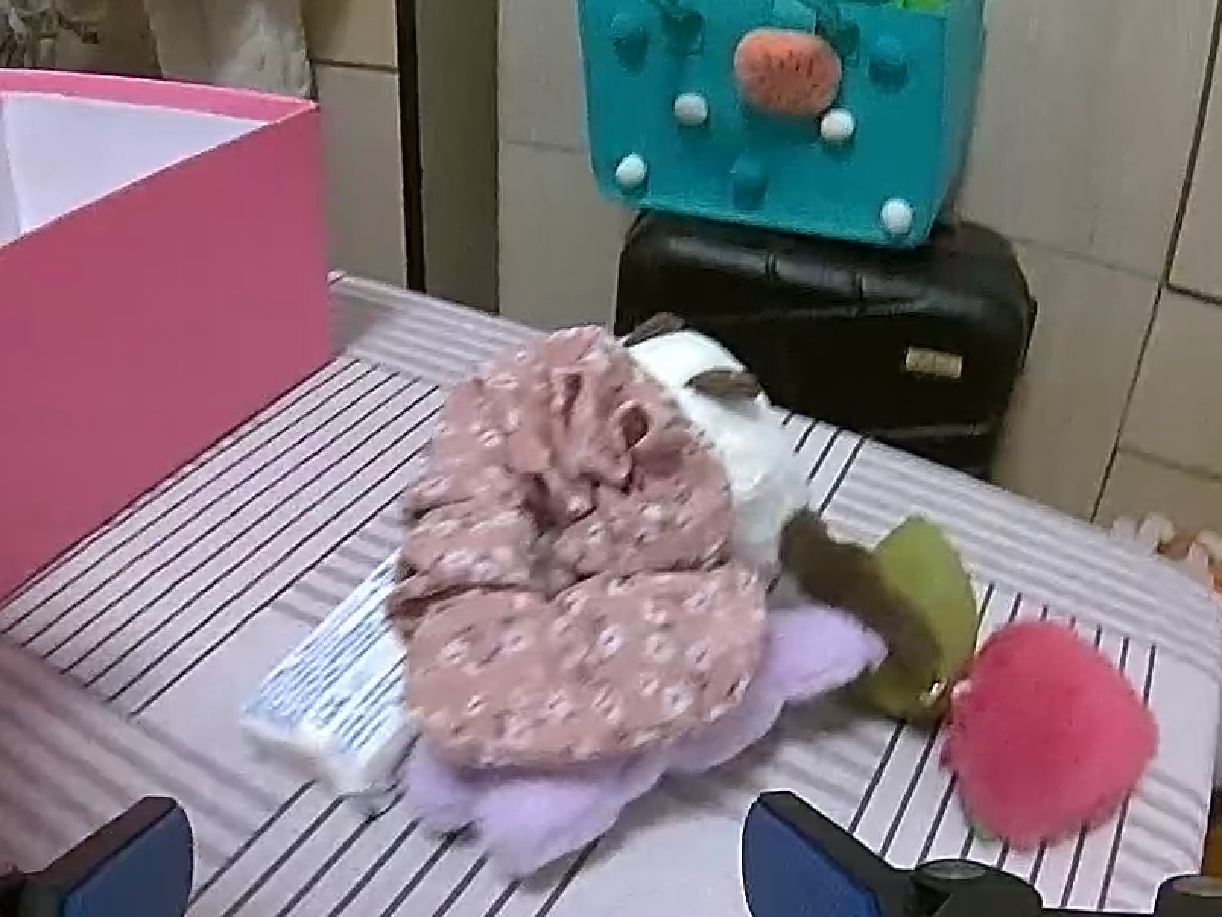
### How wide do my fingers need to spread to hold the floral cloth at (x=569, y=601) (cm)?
7.8 cm

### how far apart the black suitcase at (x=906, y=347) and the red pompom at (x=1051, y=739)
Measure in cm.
64.8 cm

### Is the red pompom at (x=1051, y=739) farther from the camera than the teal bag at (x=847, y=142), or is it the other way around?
the teal bag

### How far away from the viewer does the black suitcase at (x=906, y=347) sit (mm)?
825 mm

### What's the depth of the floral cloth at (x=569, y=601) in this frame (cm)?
24.4 cm

